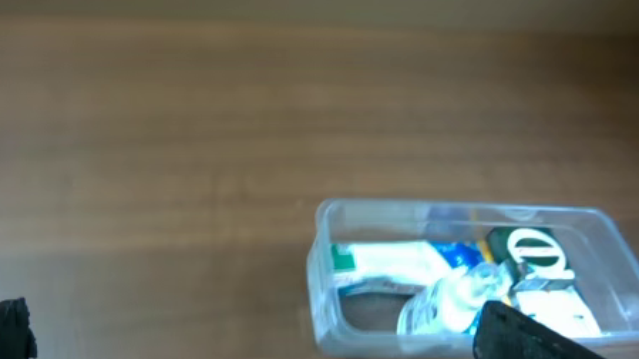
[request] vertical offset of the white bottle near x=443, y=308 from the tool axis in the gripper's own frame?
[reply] 215 mm down
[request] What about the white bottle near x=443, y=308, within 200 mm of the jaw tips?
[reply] no
